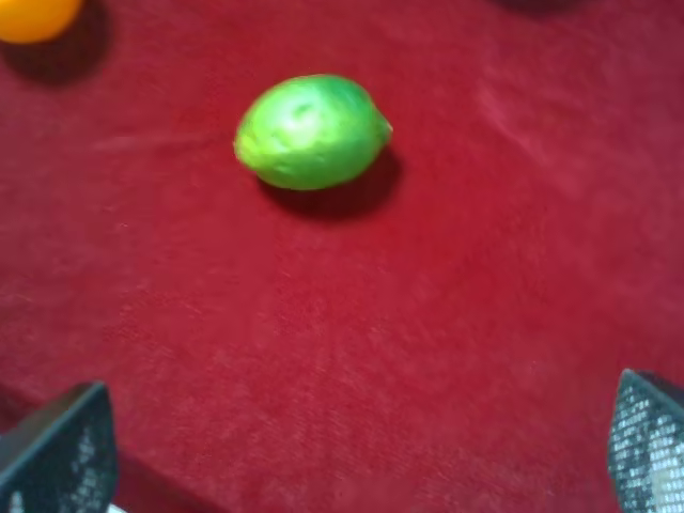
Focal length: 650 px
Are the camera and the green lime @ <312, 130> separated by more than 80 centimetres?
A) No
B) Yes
A)
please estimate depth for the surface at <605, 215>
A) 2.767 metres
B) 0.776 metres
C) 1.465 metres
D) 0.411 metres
D)
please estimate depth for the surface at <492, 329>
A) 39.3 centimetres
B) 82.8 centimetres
A)
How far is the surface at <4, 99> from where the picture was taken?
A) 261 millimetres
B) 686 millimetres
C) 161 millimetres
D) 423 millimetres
D)
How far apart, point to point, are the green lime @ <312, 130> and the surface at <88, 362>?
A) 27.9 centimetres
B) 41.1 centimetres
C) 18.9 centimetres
C)
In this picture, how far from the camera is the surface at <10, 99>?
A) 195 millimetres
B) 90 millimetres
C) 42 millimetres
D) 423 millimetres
D)
